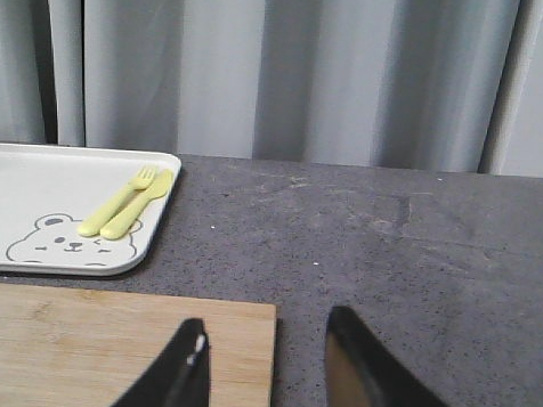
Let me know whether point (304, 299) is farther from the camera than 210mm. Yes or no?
Yes
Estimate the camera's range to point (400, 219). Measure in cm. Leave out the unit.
61.3
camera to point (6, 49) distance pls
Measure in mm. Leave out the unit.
692
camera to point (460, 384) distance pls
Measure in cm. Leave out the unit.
39.5
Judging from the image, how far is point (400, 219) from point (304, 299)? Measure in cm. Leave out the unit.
19.2
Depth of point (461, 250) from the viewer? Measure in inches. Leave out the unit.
22.0
